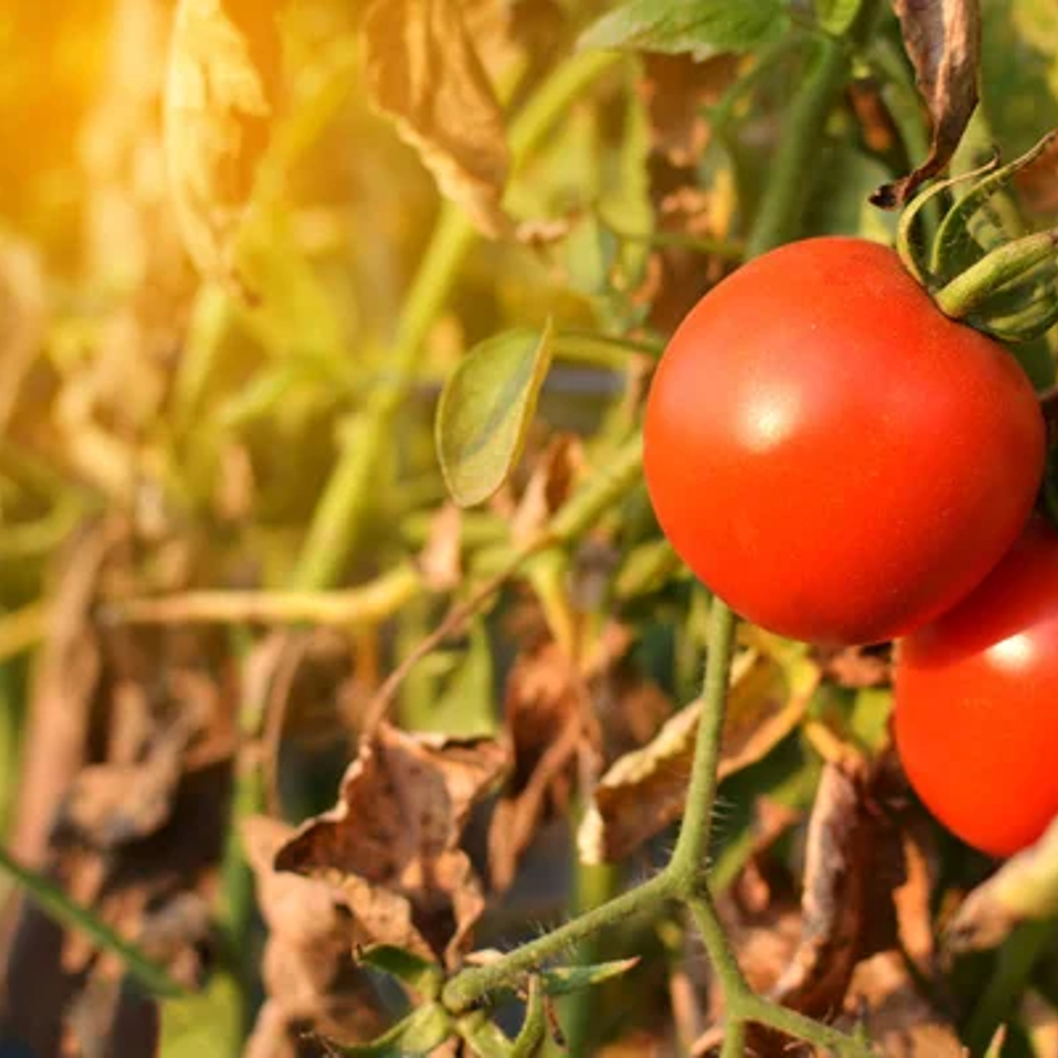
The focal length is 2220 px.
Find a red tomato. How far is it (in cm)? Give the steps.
Position in the image: (839, 445)
Edges: (712, 292), (961, 593)
Span in pixels = sqrt((961 - 712)^2 + (593 - 292)^2) = 391 px
True span ≈ 5.8 cm
Distance = focal length * true span / span in pixels = 2220 * 5.8 / 391 = 32.9 cm
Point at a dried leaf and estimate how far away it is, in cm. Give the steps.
Position in the image: (535, 755)
Edges: (506, 887), (556, 644)
Span in pixels = sqrt((556 - 506)^2 + (887 - 644)^2) = 248 px
True span ≈ 4.8 cm
Distance = focal length * true span / span in pixels = 2220 * 4.8 / 248 = 43.0 cm
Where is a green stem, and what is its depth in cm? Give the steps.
Position in the image: (413, 342)
Edges: (292, 585), (577, 56)
Span in pixels = sqrt((577 - 292)^2 + (585 - 56)^2) = 601 px
True span ≈ 13.3 cm
Distance = focal length * true span / span in pixels = 2220 * 13.3 / 601 = 49.1 cm
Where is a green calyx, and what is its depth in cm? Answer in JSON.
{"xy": [995, 257], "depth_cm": 32.6}
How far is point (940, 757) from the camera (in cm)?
35.6
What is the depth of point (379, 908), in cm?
38.2
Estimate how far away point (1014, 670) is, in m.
0.346
